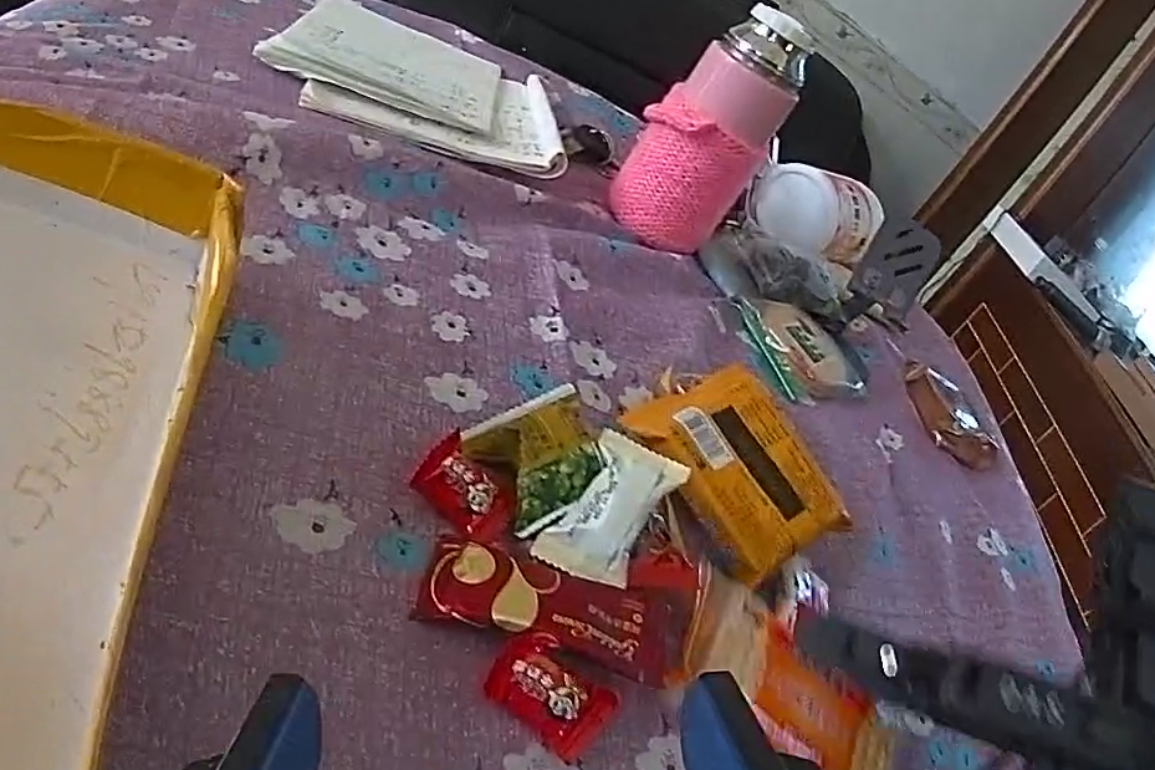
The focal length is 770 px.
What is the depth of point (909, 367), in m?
0.58
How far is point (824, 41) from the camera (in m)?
1.49
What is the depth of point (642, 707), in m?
0.27
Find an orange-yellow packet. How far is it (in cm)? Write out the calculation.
Pixel: (755, 485)
Endpoints: (685, 391), (792, 553)
Size in pixels = √((792 − 685)² + (553 − 391)²) = 194 px
Actual size ≈ 8.9 cm
Distance from the camera = focal length × actual size ÷ size in pixels = 770 × 8.9 ÷ 194 = 35.3 cm
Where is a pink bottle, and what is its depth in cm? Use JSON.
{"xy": [706, 137], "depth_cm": 44.5}
